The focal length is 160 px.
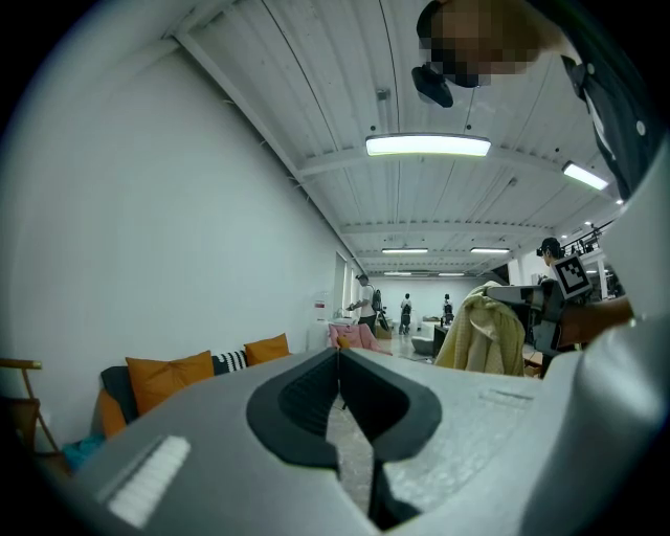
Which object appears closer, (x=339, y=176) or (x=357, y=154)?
(x=357, y=154)

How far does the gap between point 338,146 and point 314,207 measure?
122.1 cm

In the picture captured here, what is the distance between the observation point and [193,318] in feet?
2.735

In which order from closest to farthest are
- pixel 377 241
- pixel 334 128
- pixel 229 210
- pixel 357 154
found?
pixel 229 210
pixel 334 128
pixel 357 154
pixel 377 241

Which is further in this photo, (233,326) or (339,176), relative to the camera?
(339,176)

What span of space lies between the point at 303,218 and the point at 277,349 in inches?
71.20

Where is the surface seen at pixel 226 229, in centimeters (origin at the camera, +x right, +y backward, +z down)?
(-89.4, -112.4, -32.3)

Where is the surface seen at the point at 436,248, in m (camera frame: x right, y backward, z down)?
(2.910, -4.151, -0.603)

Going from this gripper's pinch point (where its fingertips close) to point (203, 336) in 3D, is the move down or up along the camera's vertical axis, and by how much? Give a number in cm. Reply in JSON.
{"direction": "down", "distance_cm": 43.0}

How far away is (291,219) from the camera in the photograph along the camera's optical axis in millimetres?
2018

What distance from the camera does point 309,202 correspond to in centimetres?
249.5

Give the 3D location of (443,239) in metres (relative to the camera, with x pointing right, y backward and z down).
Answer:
(2.747, -3.572, -0.772)

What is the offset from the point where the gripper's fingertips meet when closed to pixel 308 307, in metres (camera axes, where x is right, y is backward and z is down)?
(-0.440, -2.294, 0.540)

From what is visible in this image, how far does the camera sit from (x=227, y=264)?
1.140 meters

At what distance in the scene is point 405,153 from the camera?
1229 millimetres

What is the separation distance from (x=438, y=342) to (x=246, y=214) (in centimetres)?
384.0

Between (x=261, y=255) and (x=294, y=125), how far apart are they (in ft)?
4.781

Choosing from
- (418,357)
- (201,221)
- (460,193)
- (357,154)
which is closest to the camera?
(201,221)

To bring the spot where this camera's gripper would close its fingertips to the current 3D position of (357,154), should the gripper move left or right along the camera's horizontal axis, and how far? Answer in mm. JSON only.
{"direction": "right", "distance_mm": 233}

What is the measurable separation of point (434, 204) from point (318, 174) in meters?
2.012

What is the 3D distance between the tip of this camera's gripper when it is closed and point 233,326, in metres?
1.428

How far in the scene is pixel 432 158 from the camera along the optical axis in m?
1.528

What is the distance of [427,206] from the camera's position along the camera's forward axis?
2.488m

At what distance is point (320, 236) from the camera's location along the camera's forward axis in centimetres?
294.0

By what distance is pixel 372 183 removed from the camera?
7.101 feet

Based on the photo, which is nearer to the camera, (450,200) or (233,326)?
(233,326)

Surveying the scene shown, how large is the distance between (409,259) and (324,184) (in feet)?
11.831
